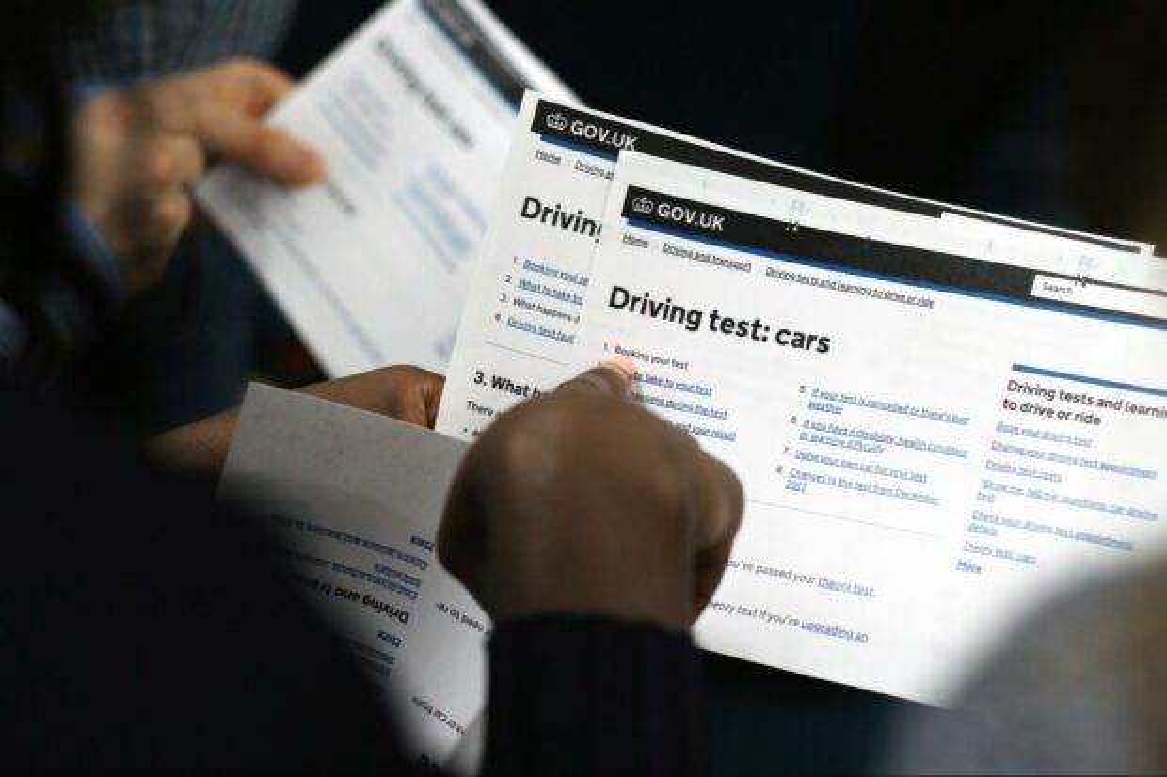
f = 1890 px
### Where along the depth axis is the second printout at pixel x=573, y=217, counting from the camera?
844 mm

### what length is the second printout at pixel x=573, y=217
295 mm

